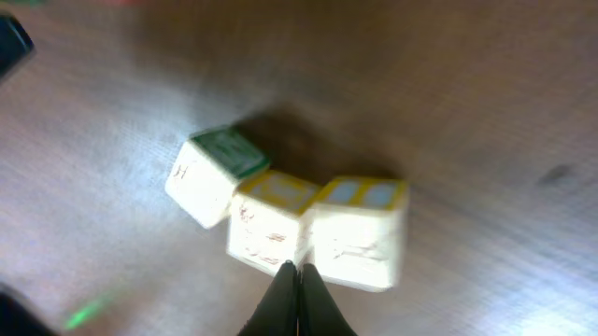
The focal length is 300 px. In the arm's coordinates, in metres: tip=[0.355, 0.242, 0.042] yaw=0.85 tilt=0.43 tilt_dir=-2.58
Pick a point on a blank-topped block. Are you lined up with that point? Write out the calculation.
Blank-topped block: pixel (220, 160)
Spot straight below the gripper: (318, 246)
Gap right in the picture ≈ -0.045 m
Gap up in the picture ≈ 0.027 m
Picture right, in the arm's axes = (cos(yaw), sin(yaw)) = (cos(0.85), sin(0.85)) = (0.660, 0.751)
Picture up, in the arm's axes = (-sin(yaw), cos(yaw)) = (-0.751, 0.660)
Move = gap right * picture right + gap up * picture up = -0.045 * (0.660, 0.751) + 0.027 * (-0.751, 0.660) = (-0.050, -0.016) m
Goal = tip + move = (0.355, 0.242) + (-0.050, -0.016) = (0.305, 0.226) m
Distance to move = sqrt((-0.050)^2 + (-0.016)^2) = 0.052 m
Lined up (within 0.02 m)? 0.052 >= 0.02, so no
